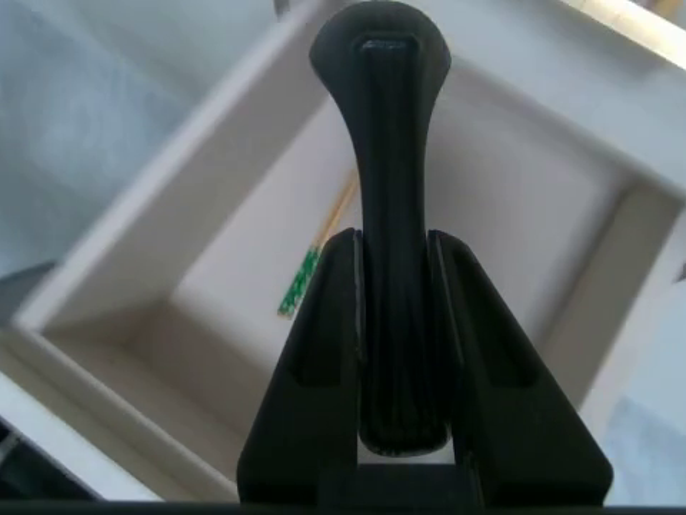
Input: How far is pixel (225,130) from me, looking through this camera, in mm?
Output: 375 mm
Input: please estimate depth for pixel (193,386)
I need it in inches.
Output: 17.6 in
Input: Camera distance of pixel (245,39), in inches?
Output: 20.0 in
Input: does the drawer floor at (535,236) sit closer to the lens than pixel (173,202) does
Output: no
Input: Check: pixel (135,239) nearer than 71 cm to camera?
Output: yes
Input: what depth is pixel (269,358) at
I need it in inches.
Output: 17.8 in
